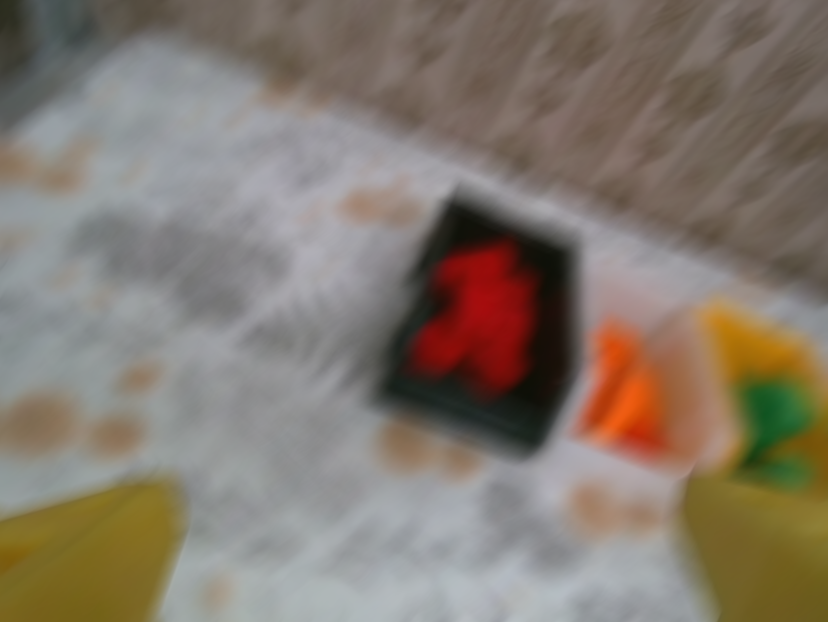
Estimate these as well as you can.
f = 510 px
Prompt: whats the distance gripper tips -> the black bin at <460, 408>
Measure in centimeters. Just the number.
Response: 24.6

